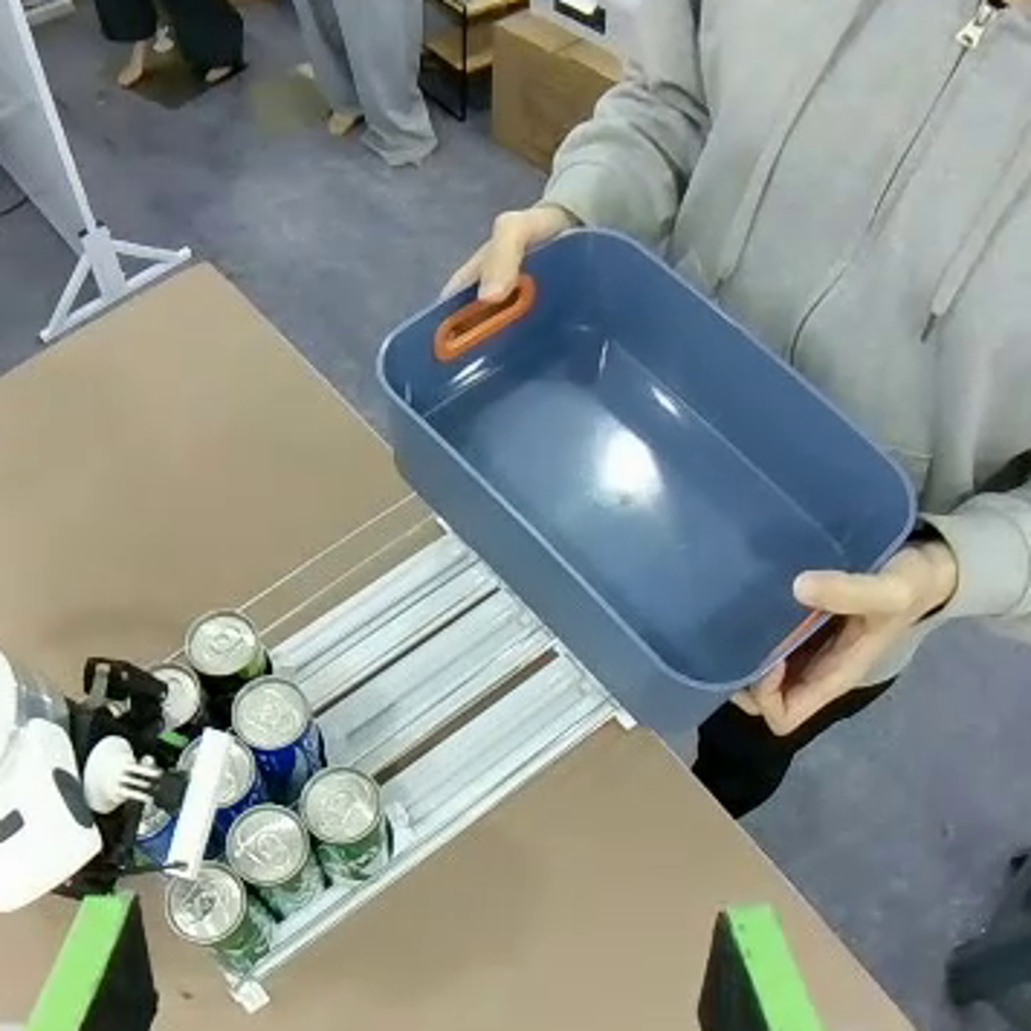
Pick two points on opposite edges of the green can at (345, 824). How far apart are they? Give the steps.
Physical size ≈ 4.7 cm
Edges: (311, 836), (383, 812)
Size in the image = sqrt((383 - 311)^2 + (836 - 812)^2) = 76 px
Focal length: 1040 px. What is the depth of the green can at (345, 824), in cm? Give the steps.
Depth = focal length * physical size / size in the image = 1040 * 4.7 / 76 = 64.3 cm
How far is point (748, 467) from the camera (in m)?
0.65
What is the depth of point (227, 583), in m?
0.88
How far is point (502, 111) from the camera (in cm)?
227.6
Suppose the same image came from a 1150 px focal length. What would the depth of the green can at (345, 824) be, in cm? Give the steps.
Depth = focal length * physical size / size in the image = 1150 * 4.7 / 76 = 71.1 cm
